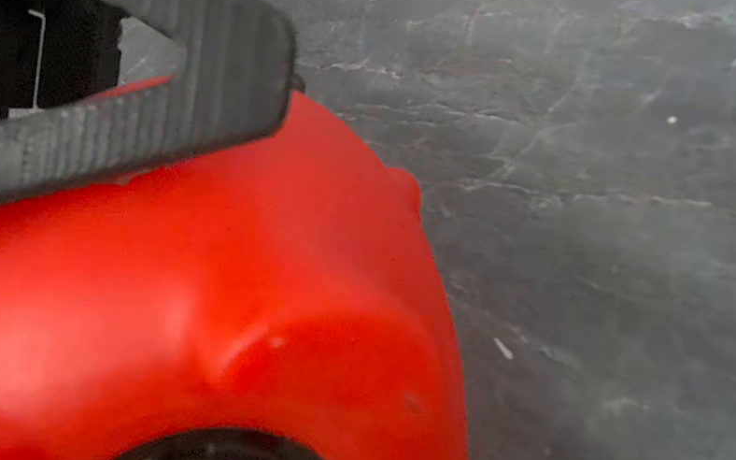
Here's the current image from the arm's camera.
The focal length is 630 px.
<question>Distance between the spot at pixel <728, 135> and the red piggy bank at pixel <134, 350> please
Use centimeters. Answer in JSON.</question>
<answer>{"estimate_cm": 15.7}</answer>
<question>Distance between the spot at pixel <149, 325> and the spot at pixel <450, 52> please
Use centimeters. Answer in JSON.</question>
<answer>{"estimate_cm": 16.8}</answer>
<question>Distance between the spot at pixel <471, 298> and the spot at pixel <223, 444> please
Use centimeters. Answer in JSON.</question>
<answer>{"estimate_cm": 10.1}</answer>
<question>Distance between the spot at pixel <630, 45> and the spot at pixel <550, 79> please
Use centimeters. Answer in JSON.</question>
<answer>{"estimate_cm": 2.2}</answer>
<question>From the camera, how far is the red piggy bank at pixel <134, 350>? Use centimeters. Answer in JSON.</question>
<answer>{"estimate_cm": 7.4}</answer>
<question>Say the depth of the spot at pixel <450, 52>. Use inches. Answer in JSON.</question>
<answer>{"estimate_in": 8.7}</answer>
